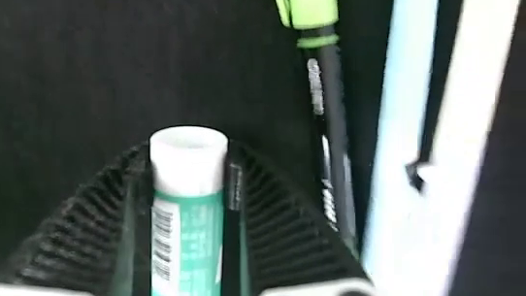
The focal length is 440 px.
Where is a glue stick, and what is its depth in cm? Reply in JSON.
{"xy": [188, 154], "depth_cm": 11.8}
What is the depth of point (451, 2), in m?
0.120
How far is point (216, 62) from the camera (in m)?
0.134
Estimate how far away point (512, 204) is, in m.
0.137
